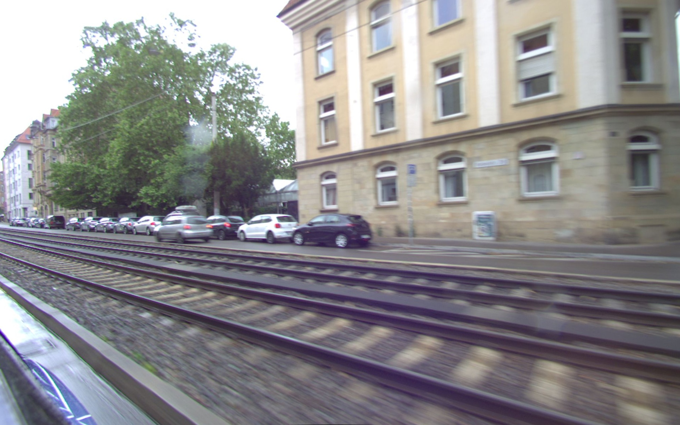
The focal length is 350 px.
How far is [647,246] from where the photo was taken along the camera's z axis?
483 inches

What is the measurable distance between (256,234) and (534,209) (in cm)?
1274

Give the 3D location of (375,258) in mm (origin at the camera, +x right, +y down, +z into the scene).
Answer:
(1453, 1606, 12529)

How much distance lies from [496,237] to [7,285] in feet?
51.5

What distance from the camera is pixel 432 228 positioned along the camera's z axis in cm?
1665

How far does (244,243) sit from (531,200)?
13744mm

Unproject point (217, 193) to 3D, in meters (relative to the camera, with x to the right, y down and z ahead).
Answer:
(-9.22, -1.33, 27.79)

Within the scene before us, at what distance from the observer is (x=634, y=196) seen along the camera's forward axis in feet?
40.6

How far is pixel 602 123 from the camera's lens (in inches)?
491

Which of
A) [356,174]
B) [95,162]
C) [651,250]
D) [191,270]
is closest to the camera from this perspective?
[191,270]

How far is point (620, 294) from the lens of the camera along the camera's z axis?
6257 mm

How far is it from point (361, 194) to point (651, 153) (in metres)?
12.1

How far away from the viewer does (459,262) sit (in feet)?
35.4

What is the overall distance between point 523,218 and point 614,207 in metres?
2.91

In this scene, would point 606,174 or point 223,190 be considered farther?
point 223,190

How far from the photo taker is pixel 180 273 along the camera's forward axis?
9.58m

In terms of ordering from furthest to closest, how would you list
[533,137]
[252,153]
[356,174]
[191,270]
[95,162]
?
[95,162], [252,153], [356,174], [533,137], [191,270]

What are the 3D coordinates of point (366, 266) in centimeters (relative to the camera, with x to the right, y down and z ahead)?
(89, 148, 981)

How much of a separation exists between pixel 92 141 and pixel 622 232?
50.4 meters

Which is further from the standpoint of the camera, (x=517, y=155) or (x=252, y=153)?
(x=252, y=153)

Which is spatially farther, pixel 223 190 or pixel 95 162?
pixel 95 162

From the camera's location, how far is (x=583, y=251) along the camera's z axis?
39.2 ft

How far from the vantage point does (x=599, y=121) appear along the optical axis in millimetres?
12515
